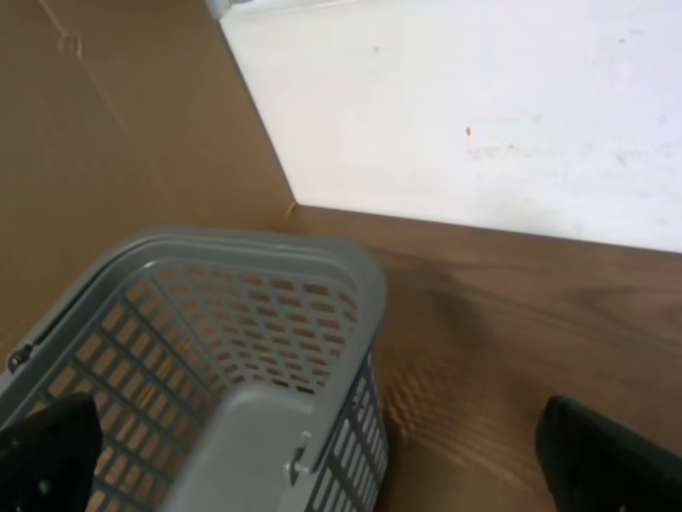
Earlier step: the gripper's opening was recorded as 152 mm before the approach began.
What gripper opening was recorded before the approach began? 152 mm
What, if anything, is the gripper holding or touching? Nothing that can be seen.
Tell me the distance from the viewpoint to the white wall located at x=540, y=114. Round it. Reply in plain English. The depth is 22 in.
What's the distance between pixel x=505, y=224 and the white wall located at x=540, y=114? Round it. Reply in plain English. Approximately 7 in.
what depth is pixel x=505, y=224 at
Round it. Reply in plain English. About 28 in.
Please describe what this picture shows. An empty grey plastic basket with latticed sides stands on a brown wood-grain surface, with a scuffed white panel and a plain brown surface behind it and dark gripper fingers at the lower edges.
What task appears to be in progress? The task is unclear, although the open gripper is positioned near a container.
Quick one: depth of pixel x=577, y=269? Round it. Reply in plain English. Roughly 25 in.
